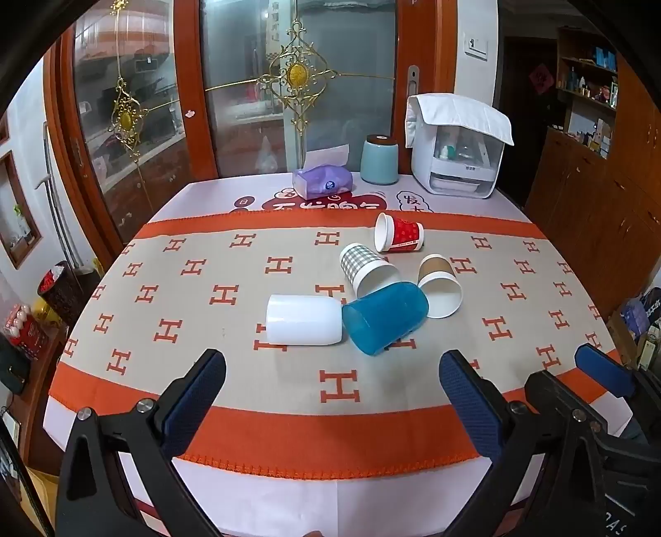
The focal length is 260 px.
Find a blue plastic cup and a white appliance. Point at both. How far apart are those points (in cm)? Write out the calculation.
Blue plastic cup: at (391, 312), depth ≈ 30.4 cm
White appliance: at (457, 136), depth ≈ 55.6 cm
Gap across the image ≈ 51.8 cm
Depth gap = 55.6 − 30.4 = 25.2 cm
Distance = √(gap across the image² + depth gap²) = √(51.8² + 25.2²) = 57.6 cm
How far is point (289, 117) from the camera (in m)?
0.682
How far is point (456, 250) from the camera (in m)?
0.477
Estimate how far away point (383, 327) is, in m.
0.296
